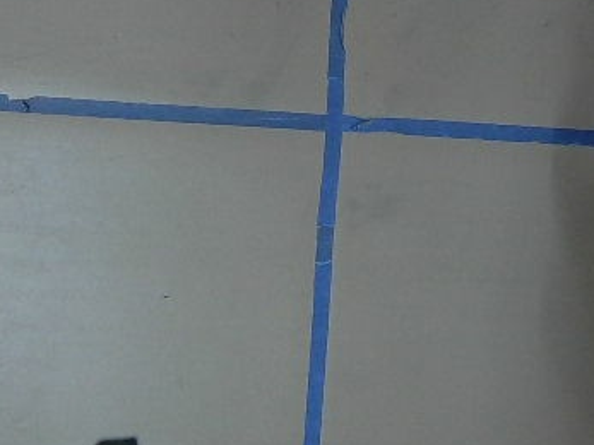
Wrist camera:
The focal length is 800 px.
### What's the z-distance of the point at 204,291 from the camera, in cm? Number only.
48.2

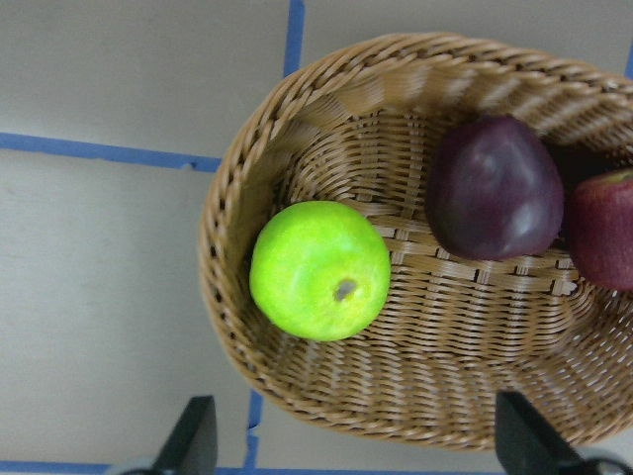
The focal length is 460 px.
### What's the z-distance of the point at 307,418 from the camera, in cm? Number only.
28.3

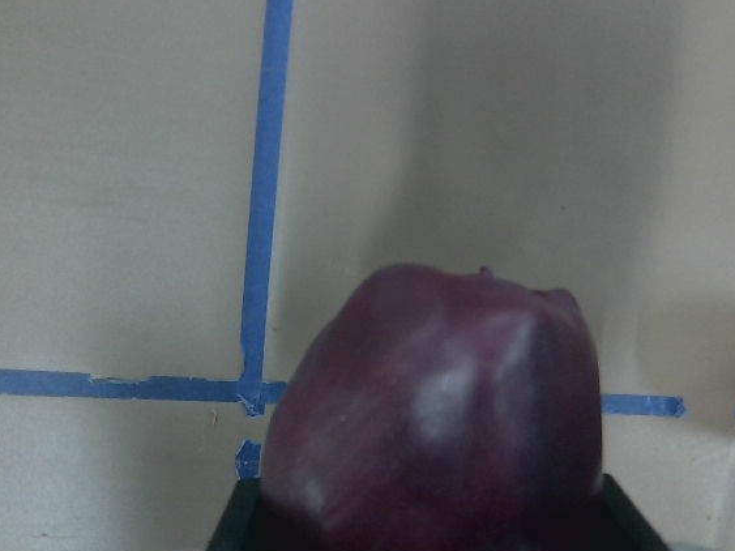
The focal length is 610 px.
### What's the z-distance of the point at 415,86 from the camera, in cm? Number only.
24.5

